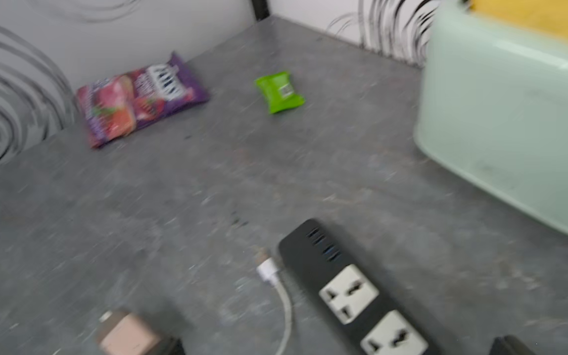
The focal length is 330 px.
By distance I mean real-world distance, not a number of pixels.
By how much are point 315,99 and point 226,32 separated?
1.155 feet

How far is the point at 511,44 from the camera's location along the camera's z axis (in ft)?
0.726

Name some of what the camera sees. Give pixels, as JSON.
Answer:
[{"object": "white cable", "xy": [290, 315]}]

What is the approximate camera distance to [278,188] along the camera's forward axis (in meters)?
0.395

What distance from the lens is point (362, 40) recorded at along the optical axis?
593 mm

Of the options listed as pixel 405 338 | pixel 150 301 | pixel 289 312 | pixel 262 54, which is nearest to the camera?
pixel 405 338

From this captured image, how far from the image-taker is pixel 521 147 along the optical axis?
0.836 feet

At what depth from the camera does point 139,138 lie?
1.682ft

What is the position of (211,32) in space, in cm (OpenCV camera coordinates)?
(-14.5, -28.3, 71.8)

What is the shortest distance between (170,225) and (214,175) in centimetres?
7.5

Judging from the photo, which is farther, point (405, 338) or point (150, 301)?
point (150, 301)

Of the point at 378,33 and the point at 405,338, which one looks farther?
the point at 378,33

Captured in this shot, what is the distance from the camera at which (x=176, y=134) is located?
0.503 m

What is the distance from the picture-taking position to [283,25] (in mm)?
666

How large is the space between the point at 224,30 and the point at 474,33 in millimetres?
596

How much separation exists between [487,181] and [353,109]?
207 millimetres

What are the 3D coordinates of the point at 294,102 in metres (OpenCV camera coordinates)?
(0.018, -0.102, 0.482)

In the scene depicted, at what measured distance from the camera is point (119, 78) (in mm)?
557
